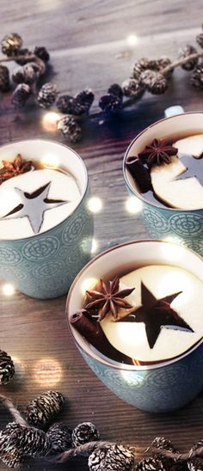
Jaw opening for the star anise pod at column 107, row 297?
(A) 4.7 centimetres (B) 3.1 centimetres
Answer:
(B)
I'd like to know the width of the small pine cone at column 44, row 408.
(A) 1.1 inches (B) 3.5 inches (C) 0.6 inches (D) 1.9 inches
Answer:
(C)
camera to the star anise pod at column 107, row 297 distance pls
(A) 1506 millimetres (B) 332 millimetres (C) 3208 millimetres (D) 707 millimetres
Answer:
(D)
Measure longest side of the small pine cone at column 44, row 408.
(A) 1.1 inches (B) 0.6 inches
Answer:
(A)
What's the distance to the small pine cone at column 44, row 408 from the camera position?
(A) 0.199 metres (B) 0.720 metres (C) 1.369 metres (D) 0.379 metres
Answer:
(B)
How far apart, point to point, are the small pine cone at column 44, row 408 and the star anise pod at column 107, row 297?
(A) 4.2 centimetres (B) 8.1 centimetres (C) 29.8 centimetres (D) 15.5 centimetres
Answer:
(B)
